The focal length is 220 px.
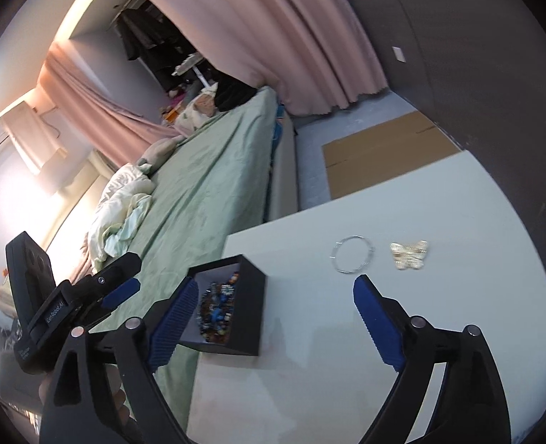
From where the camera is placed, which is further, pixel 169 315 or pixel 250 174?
pixel 250 174

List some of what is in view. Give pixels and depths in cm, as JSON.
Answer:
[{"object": "gold butterfly brooch", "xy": [410, 254], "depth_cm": 19.9}]

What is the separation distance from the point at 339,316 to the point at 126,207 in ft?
3.618

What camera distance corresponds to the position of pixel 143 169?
1440 millimetres

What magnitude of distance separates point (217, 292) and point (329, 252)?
0.165 m

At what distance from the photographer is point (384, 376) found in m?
0.142

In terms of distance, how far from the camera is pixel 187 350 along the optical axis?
28.3 centimetres

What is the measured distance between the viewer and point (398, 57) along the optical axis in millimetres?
809

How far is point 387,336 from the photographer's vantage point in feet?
0.233

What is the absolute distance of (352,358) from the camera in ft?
0.563

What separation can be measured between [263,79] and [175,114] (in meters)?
0.866

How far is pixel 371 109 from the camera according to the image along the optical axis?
1260 millimetres

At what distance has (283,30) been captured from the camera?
1.004 meters

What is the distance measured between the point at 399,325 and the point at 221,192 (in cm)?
53.6

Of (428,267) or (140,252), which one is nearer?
(428,267)

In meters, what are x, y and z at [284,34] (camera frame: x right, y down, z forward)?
(0.069, -1.199, 1.020)

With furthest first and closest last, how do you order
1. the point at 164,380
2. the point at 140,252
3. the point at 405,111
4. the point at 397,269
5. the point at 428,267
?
1. the point at 405,111
2. the point at 140,252
3. the point at 164,380
4. the point at 397,269
5. the point at 428,267

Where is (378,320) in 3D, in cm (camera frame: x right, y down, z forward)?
(4.6, 4.3, 8.2)
